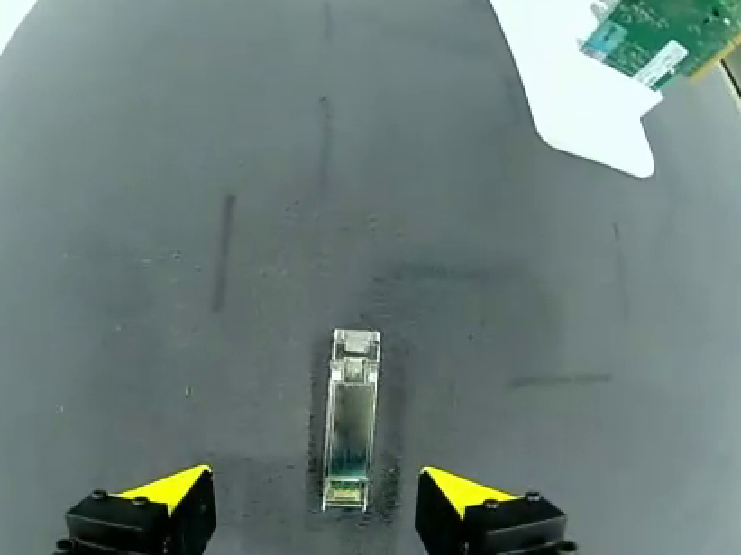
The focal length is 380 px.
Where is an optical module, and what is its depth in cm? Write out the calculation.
Position in the image: (354, 420)
Edges: (326, 418), (375, 421)
Size in pixels = sqrt((375 - 326)^2 + (421 - 418)^2) = 49 px
Actual size ≈ 1.5 cm
Depth = focal length * actual size / size in pixels = 380 * 1.5 / 49 = 11.6 cm
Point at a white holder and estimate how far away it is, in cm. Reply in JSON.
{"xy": [594, 65], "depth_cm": 13.8}
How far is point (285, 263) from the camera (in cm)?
12.5
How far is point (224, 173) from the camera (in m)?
0.127
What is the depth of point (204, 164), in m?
0.127
